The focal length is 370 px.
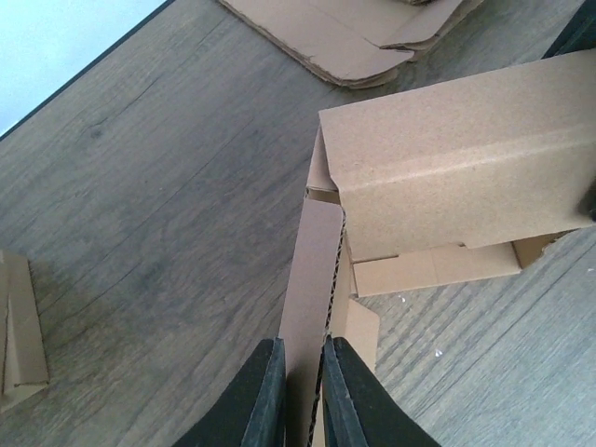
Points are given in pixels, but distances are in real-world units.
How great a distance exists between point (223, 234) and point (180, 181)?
79 millimetres

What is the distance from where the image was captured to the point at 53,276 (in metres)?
0.365

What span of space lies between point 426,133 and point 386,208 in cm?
2.7

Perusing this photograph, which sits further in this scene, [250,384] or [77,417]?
[77,417]

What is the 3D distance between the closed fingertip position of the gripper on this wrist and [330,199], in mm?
50

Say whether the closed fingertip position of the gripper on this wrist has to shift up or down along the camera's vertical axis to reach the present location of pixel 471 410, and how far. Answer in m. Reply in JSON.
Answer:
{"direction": "down", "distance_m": 0.099}

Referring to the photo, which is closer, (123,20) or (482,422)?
(482,422)

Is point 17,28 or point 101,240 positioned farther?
point 17,28

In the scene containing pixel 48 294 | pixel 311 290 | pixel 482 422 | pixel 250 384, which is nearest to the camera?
pixel 250 384

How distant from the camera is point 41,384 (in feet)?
1.050

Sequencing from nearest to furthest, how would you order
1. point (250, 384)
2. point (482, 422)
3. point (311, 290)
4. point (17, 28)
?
point (250, 384)
point (311, 290)
point (482, 422)
point (17, 28)

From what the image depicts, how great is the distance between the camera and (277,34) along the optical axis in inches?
15.75

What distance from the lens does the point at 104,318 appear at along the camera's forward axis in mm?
339

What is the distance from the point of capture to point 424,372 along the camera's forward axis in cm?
27.7

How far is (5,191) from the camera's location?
1.354ft

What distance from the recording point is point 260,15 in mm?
415

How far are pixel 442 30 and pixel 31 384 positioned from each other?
48.4 centimetres

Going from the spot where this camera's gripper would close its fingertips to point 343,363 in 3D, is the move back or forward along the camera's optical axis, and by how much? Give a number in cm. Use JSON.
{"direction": "back", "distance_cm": 1.8}

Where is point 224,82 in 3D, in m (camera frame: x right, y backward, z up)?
(-0.086, -0.405, 0.161)

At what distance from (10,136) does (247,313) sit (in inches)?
14.96

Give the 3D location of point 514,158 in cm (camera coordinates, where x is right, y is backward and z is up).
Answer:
(6.3, -10.7, 2.0)

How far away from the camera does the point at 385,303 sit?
0.979ft

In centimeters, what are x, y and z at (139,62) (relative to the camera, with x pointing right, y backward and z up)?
(-19.8, -44.0, 19.9)

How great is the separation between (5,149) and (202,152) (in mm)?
260

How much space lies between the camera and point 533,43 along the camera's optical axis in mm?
350

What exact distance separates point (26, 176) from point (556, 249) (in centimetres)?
54.0

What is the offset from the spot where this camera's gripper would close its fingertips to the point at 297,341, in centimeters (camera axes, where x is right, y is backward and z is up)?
(-0.2, -0.2, 0.4)
